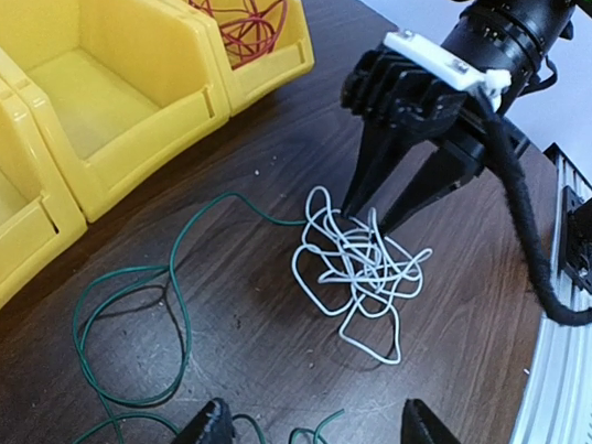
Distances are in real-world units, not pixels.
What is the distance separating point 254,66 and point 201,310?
0.174 m

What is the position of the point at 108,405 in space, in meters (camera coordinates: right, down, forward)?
(-0.092, 0.088, 0.150)

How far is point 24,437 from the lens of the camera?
4.86 inches

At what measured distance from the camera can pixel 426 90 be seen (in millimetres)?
113

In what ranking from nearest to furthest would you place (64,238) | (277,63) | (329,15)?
(64,238) < (277,63) < (329,15)

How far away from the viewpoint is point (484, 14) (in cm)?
17.1

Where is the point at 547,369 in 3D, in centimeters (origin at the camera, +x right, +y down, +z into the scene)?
(22.3, 13.2, 26.0)

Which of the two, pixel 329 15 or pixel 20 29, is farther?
pixel 329 15

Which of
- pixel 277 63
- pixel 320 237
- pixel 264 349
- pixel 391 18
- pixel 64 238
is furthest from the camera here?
pixel 391 18

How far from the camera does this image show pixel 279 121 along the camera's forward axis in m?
0.301

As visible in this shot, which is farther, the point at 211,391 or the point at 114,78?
the point at 114,78

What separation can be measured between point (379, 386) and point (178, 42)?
0.816 feet

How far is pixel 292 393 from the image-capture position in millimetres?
186

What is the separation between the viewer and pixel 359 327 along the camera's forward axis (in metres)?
0.223

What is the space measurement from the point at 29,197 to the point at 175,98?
0.400 feet

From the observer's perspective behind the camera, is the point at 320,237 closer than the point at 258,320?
No

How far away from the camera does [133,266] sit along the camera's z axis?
0.194 meters

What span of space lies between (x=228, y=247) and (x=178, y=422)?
4.17 inches

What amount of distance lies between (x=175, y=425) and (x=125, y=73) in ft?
0.813

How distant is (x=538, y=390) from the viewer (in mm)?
243

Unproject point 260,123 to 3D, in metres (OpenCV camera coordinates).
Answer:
(-0.029, -0.079, 0.292)

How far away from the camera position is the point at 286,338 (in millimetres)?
203

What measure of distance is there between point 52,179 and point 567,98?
27.43 inches
